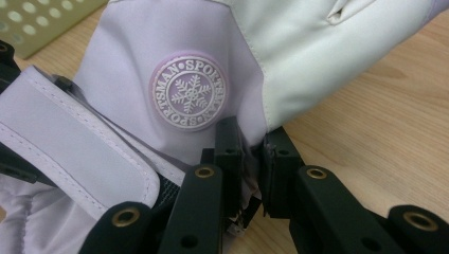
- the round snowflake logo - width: 29 mm
